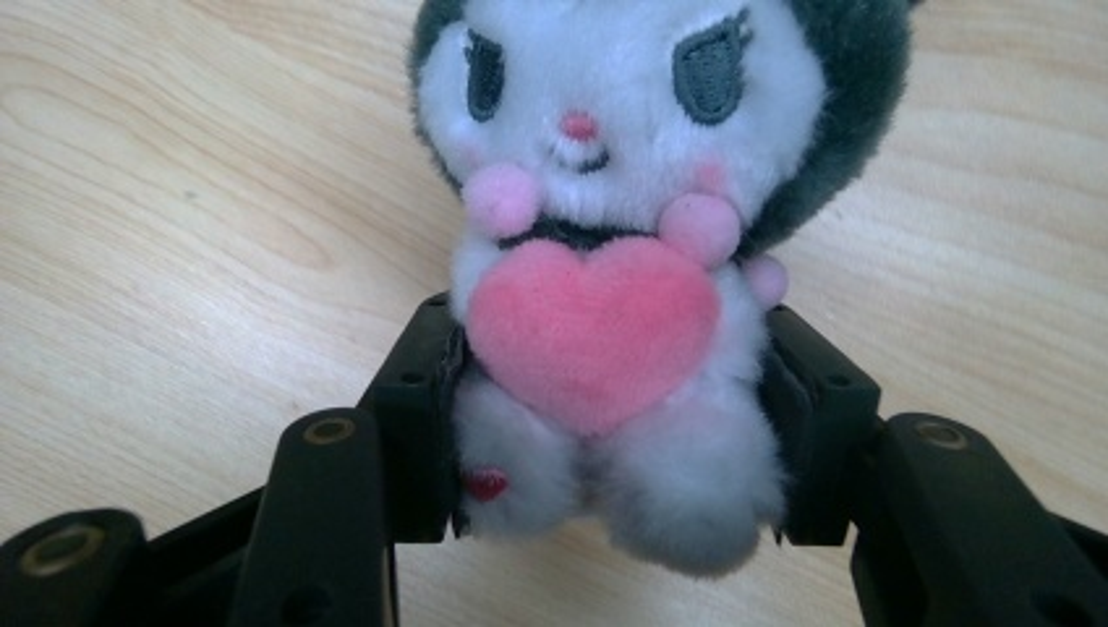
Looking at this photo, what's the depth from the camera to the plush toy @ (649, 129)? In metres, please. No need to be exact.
About 0.06 metres
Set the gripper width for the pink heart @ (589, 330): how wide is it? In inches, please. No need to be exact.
About 1 inch
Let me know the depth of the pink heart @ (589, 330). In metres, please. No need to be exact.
About 0.06 metres
